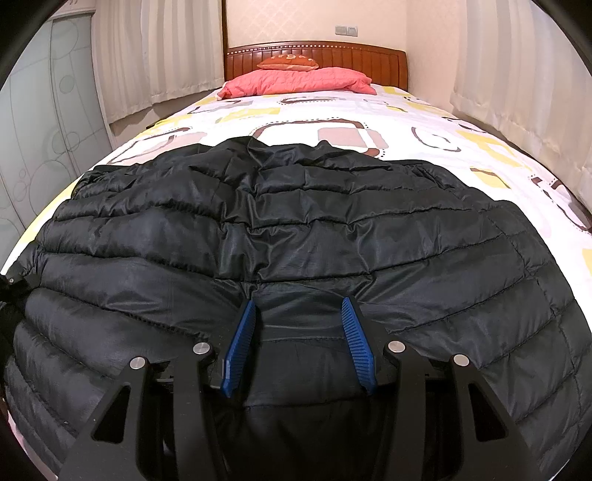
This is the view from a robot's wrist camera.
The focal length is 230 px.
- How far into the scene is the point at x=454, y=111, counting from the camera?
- 746 millimetres
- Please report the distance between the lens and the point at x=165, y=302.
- 101 millimetres
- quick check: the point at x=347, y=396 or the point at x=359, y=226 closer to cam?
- the point at x=347, y=396
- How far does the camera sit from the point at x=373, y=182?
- 167 millimetres
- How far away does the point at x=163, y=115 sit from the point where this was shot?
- 1449 millimetres
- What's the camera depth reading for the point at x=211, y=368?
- 67 millimetres
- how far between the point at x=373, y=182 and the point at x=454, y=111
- 1074 millimetres
